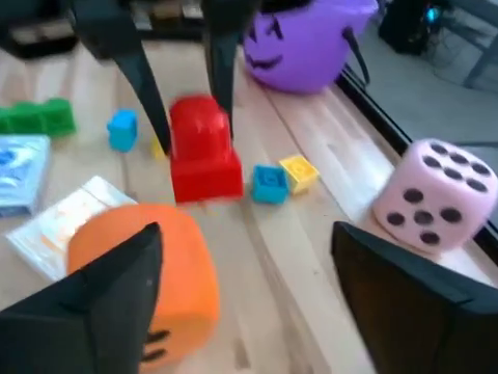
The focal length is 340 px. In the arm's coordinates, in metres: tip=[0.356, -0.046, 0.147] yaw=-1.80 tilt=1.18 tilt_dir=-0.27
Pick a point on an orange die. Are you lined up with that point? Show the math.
Orange die: pixel (186, 316)
Going straight down, the gripper lands: below the picture
Gap right in the picture: about -0.020 m
Gap up in the picture: about 0.017 m
Picture right, in the arm's axes = (cos(yaw), sin(yaw)) = (cos(-1.80), sin(-1.80)) = (-0.227, -0.974)
Picture up, in the arm's axes = (-sin(yaw), cos(yaw)) = (0.974, -0.227)
Move = gap right * picture right + gap up * picture up = -0.020 * (-0.227, -0.974) + 0.017 * (0.974, -0.227) = (0.021, 0.016) m
Target = tip + move = (0.356, -0.046) + (0.021, 0.016) = (0.377, -0.030) m
Length of the move = sqrt(0.021^2 + 0.016^2) = 0.026 m
Lined up (within 0.02 m)? 0.026 >= 0.02, so no
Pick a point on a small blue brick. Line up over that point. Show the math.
Small blue brick: pixel (269, 178)
Going straight down, the gripper lands: below the picture
Gap right in the picture: about 0.051 m
Gap up in the picture: about 0.187 m
Picture right, in the arm's axes = (cos(yaw), sin(yaw)) = (cos(-1.80), sin(-1.80)) = (-0.227, -0.974)
Picture up, in the arm's axes = (-sin(yaw), cos(yaw)) = (0.974, -0.227)
Move = gap right * picture right + gap up * picture up = 0.051 * (-0.227, -0.974) + 0.187 * (0.974, -0.227) = (0.171, -0.092) m
Target = tip + move = (0.356, -0.046) + (0.171, -0.092) = (0.527, -0.138) m
Length of the move = sqrt(0.171^2 + (-0.092)^2) = 0.194 m
Lined up already (within 0.02 m)? 0.194 >= 0.02, so no
